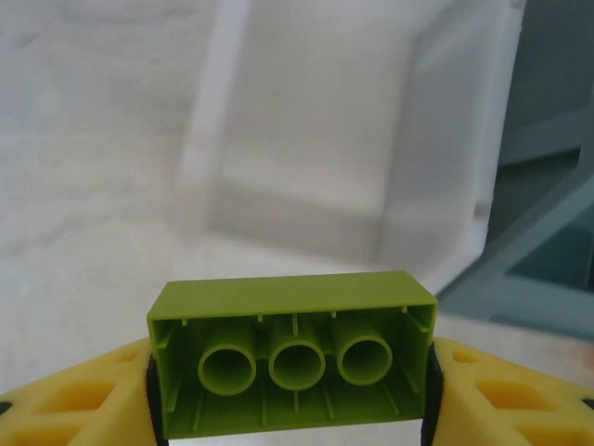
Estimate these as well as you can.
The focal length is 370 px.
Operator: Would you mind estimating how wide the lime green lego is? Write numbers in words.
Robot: Four centimetres
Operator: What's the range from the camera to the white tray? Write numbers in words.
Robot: Sixteen centimetres
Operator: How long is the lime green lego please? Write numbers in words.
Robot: Six centimetres
